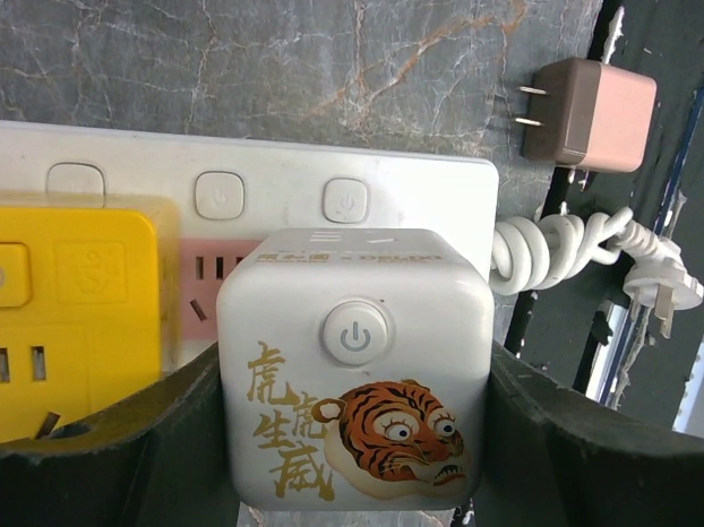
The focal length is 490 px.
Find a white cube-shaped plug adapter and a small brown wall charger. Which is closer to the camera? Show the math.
White cube-shaped plug adapter: at (358, 362), depth ≈ 9.7 cm
Small brown wall charger: at (590, 113), depth ≈ 19.6 cm
Depths: 9.7 < 19.6
Closer: white cube-shaped plug adapter
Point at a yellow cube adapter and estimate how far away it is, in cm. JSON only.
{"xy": [10, 318], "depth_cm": 9.4}
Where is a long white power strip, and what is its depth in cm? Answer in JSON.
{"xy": [272, 198], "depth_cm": 16.2}
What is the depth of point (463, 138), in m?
0.211
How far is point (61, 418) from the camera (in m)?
0.100
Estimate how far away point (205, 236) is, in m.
0.158
